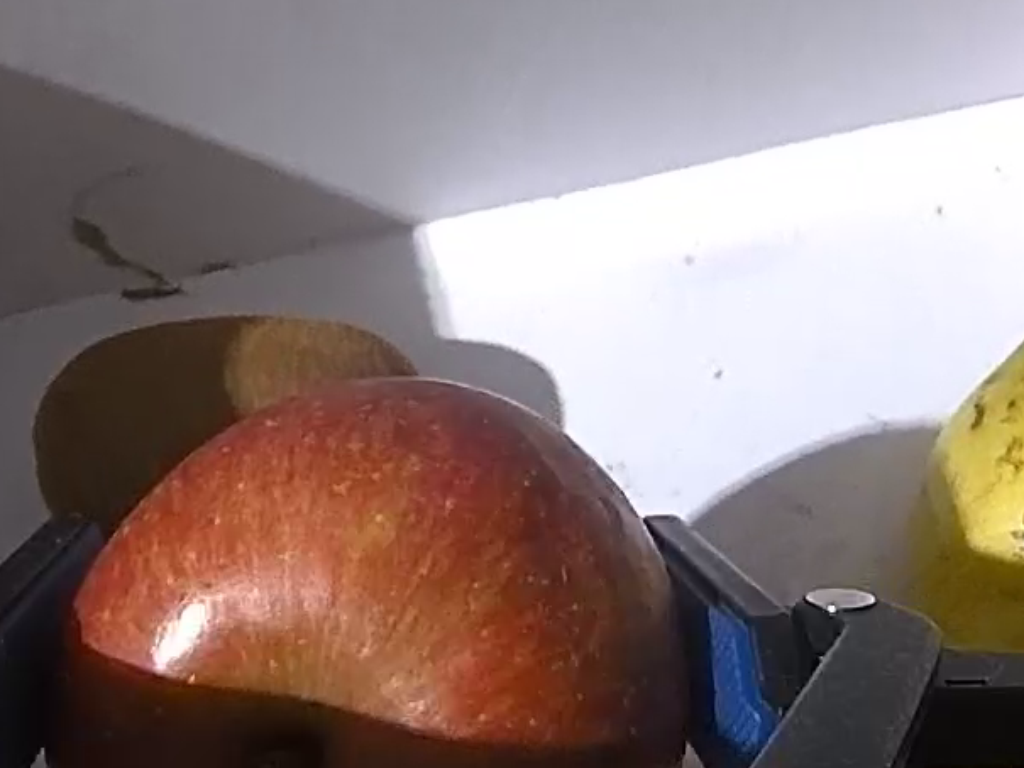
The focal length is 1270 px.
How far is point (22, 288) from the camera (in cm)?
25.2
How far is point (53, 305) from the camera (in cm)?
25.7
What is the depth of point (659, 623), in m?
0.10
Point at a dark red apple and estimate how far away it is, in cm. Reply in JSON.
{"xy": [378, 640], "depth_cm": 9.7}
